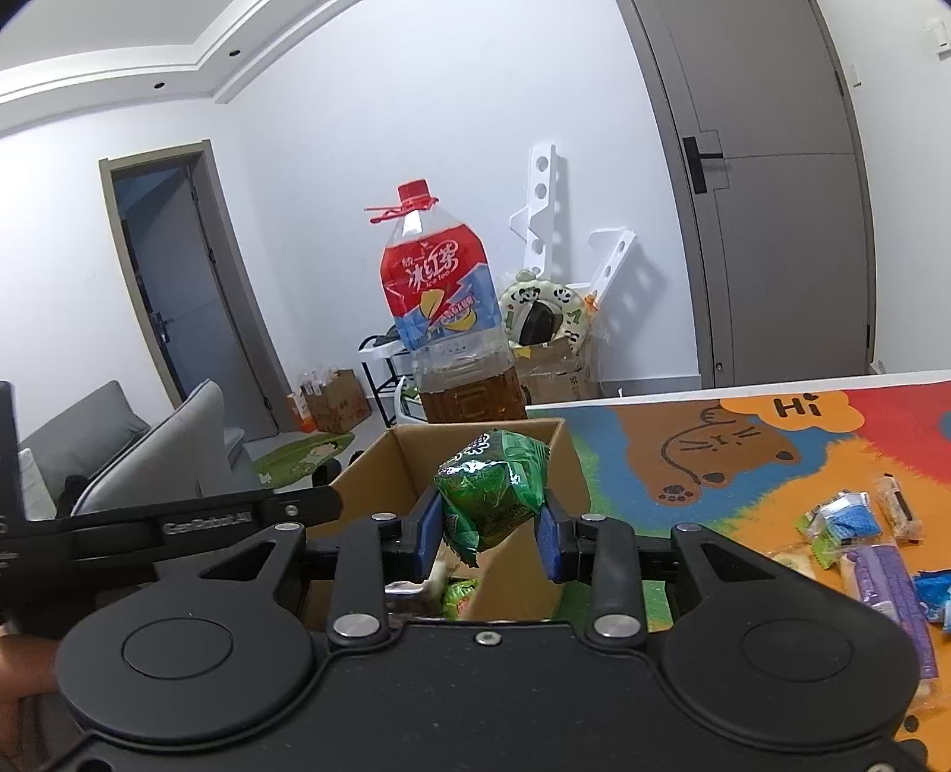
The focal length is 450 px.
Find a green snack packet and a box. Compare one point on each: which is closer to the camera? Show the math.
Green snack packet: pixel (490, 486), depth ≈ 12.9 cm
Box: pixel (342, 405), depth ≈ 253.3 cm
Depths: 12.9 < 253.3
Answer: green snack packet
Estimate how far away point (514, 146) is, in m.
1.689
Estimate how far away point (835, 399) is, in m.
0.371
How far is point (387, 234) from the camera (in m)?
2.106
